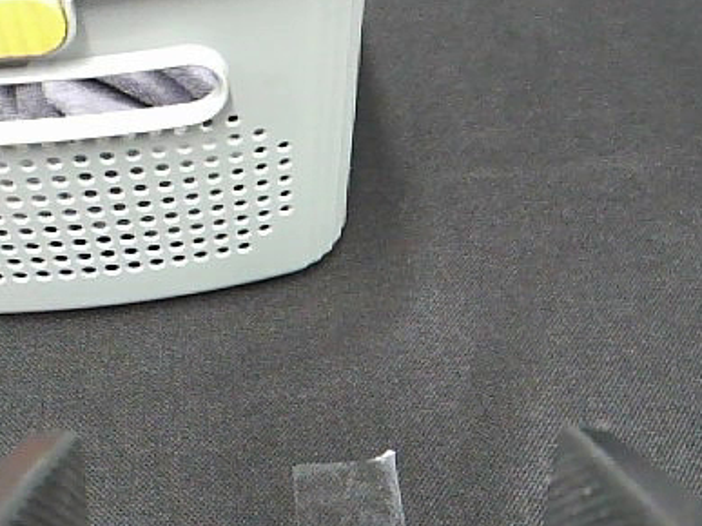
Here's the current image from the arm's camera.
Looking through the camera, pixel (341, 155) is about 0.399 m away.
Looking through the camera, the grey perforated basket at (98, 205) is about 0.369 m away.
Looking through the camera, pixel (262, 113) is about 0.351 m away.
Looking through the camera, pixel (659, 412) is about 0.405 m away.
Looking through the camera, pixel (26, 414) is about 0.396 m away.
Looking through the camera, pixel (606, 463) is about 0.106 m away.
